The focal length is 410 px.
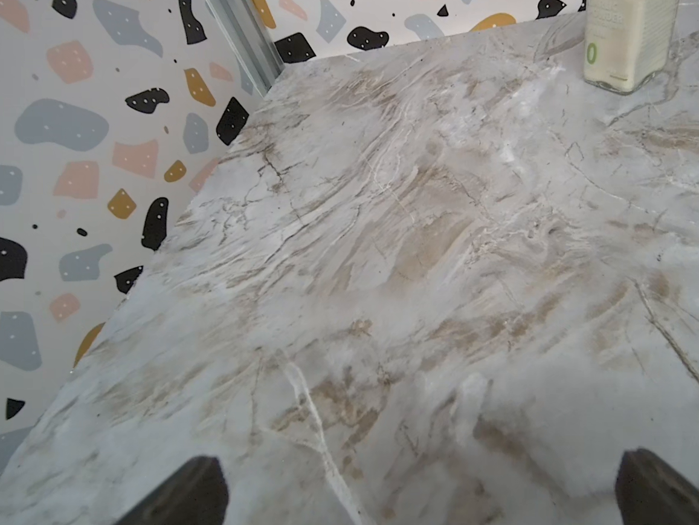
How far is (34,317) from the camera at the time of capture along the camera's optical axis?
1.070 ft

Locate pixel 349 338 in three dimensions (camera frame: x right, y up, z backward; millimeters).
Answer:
(2, -37, -221)

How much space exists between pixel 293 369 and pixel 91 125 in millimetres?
266

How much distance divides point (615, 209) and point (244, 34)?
1.423ft

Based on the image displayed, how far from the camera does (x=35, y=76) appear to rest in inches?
12.78

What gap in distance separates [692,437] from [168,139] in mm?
441

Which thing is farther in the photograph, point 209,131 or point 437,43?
point 209,131

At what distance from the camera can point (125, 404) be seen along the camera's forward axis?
0.255m

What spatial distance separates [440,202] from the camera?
25.5 cm

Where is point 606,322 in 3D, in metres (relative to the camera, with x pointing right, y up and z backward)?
(0.117, -0.026, -0.168)

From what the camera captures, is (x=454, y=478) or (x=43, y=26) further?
(x=43, y=26)

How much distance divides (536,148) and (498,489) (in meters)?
0.194

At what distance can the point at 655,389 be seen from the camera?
0.146 metres

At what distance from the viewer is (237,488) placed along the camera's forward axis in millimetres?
198

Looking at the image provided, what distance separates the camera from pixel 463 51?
36.5 centimetres

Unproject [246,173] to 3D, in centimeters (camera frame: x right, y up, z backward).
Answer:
(-8.3, 7.1, -36.2)

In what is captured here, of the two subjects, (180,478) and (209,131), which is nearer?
(180,478)

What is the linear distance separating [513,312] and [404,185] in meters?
0.122

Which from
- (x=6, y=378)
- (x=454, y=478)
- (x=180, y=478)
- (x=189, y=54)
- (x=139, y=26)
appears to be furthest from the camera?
(x=189, y=54)

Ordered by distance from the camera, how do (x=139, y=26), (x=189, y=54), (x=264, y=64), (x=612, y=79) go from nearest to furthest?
(x=612, y=79) < (x=139, y=26) < (x=189, y=54) < (x=264, y=64)

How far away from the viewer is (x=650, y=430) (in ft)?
0.456

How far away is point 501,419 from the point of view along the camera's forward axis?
0.165 m

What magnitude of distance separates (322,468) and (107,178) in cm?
29.6
